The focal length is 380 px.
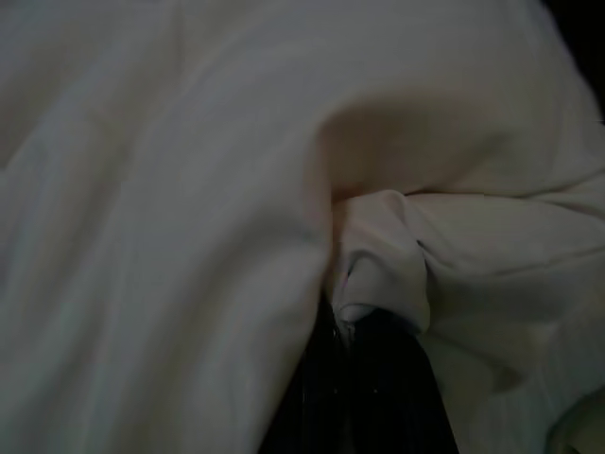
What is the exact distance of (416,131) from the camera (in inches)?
3.20

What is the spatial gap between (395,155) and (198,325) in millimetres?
55

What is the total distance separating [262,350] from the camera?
0.070m

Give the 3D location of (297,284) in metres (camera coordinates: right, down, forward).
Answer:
(-0.001, 0.011, 0.073)

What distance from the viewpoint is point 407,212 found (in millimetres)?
78

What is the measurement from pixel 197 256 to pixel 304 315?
26 mm

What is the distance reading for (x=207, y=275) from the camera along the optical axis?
7.9cm

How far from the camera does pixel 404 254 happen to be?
0.070 m

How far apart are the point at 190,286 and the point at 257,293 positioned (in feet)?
0.050

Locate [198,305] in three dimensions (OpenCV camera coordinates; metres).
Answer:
(-0.021, 0.017, 0.079)

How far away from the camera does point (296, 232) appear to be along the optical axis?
75 mm

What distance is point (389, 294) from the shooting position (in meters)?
0.071

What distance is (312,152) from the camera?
0.075 m

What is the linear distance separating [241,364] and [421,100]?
0.064 metres

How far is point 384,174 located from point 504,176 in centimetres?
2.9

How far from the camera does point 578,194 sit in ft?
0.281

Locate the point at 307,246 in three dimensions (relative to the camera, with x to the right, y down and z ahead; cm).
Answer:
(0.1, 0.4, 7.5)

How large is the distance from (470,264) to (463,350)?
0.099 feet
